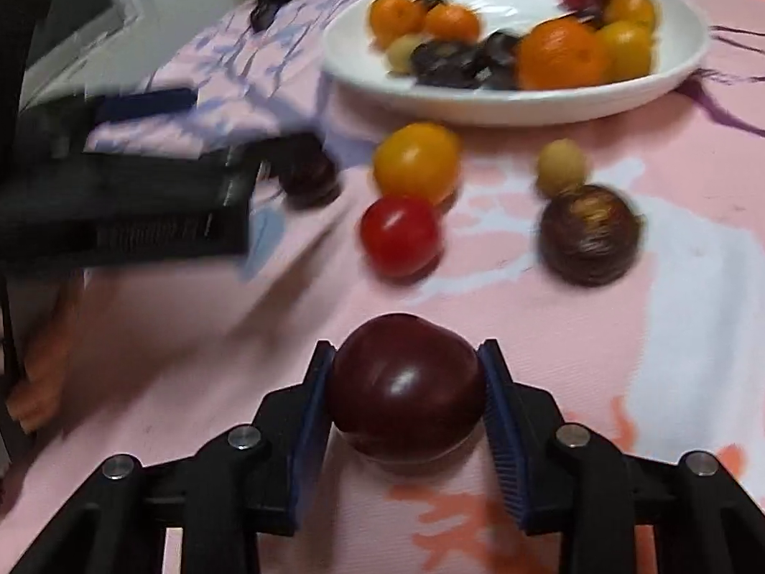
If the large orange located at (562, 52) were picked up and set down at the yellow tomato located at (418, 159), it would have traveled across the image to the left.
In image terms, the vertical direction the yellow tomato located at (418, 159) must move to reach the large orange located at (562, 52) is up.
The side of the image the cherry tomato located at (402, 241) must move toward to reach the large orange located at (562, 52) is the right.
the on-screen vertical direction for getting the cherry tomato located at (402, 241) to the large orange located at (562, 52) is up
